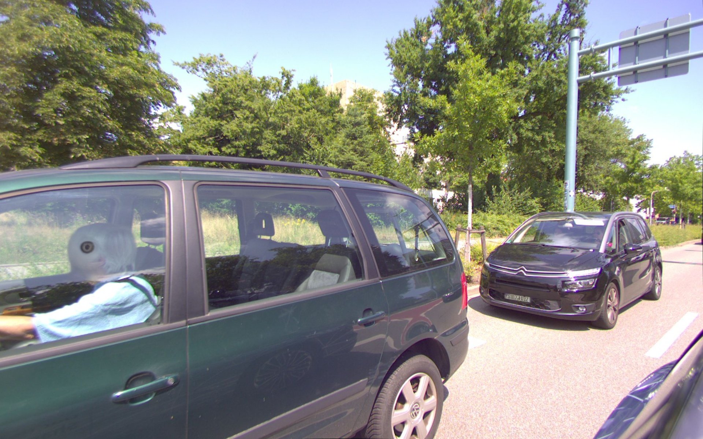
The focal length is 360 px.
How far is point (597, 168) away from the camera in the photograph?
32206 millimetres

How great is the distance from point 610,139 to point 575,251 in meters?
34.8

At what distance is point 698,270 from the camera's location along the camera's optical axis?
34.1 feet

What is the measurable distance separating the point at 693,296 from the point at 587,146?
30154 millimetres

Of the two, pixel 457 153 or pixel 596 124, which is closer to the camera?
pixel 457 153

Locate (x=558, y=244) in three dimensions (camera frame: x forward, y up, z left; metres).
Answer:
(5.53, -0.42, -3.23)

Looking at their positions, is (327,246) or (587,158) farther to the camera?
(587,158)

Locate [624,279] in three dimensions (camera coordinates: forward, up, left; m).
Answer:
(5.22, -0.89, -3.98)

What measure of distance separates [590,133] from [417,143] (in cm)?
3101

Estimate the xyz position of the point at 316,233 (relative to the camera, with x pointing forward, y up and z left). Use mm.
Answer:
(2084, -101, 176)

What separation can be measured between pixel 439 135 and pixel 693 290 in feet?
20.2

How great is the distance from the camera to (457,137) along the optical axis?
887 cm

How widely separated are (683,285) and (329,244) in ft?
28.8

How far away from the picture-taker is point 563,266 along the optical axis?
16.3 feet

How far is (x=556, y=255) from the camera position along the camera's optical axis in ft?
16.9

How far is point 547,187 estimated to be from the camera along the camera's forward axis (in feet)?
84.4

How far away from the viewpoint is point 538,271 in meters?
5.03

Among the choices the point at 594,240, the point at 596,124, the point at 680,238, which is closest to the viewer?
the point at 594,240

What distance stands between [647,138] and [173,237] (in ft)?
149

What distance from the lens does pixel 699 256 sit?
47.3 feet

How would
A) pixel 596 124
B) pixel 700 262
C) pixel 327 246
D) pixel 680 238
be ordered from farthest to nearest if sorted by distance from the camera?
pixel 596 124 → pixel 680 238 → pixel 700 262 → pixel 327 246

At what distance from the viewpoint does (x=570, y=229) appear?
276 inches

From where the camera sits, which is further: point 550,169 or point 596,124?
point 550,169
